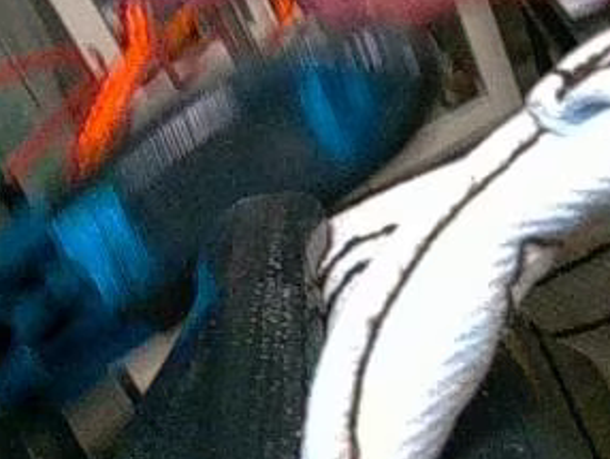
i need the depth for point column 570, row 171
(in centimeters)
6.4 centimeters

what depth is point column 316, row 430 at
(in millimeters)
59 millimeters

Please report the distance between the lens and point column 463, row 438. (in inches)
2.5 inches

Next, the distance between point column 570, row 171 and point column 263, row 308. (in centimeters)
2.5 centimeters

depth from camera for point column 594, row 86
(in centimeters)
6.4 centimeters

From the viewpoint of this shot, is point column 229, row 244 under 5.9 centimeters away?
no

